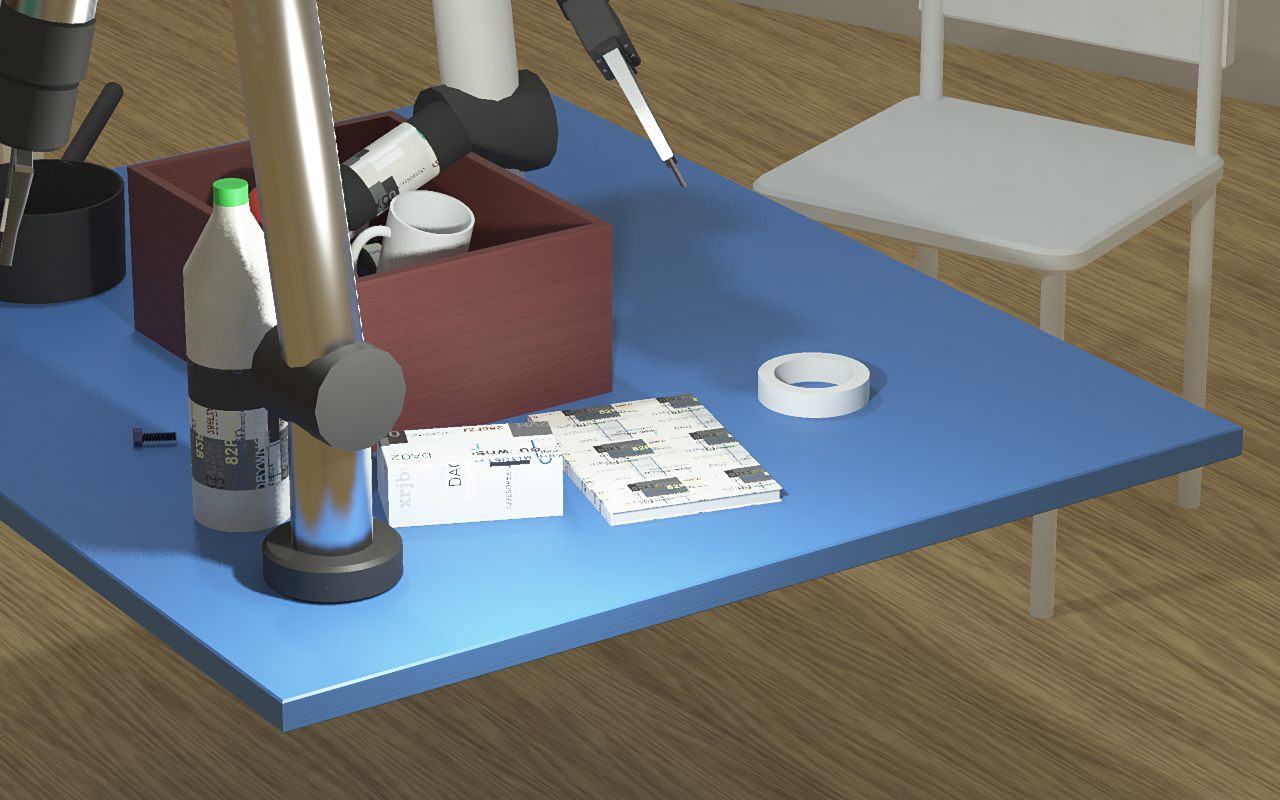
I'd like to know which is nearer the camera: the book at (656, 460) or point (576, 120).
book at (656, 460)

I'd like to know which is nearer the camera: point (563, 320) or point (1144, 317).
point (563, 320)

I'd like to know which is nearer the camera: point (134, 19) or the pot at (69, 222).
pot at (69, 222)

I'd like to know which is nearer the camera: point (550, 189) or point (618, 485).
point (618, 485)

